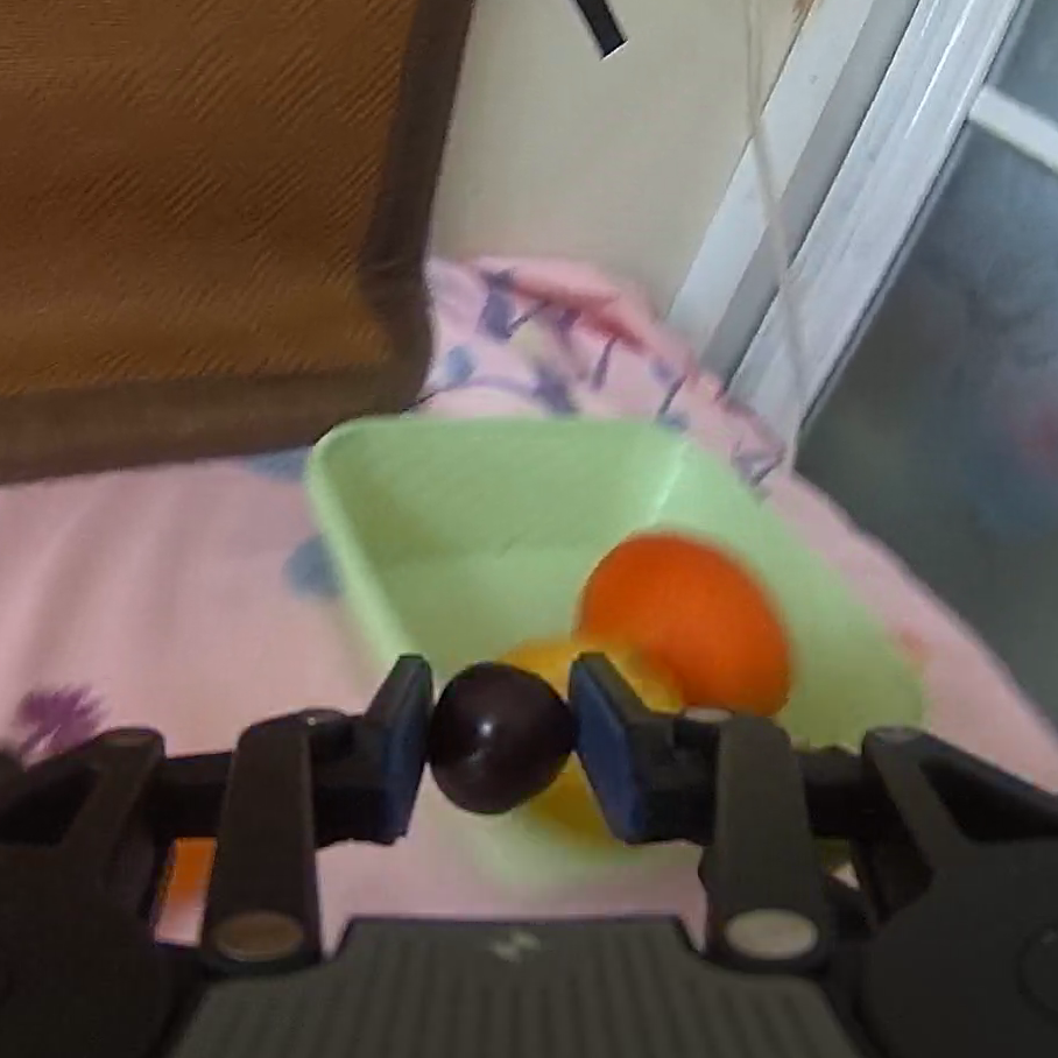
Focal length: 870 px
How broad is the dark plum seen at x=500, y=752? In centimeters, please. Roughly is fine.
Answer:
Probably around 2 centimeters.
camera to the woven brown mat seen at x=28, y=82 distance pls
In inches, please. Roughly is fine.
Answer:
It's roughly 10 inches from the lens.
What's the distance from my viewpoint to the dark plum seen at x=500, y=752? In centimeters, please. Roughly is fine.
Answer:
13 centimeters, roughly.
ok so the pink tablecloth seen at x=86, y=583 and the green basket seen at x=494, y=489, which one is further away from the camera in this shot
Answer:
The more distant is the green basket.
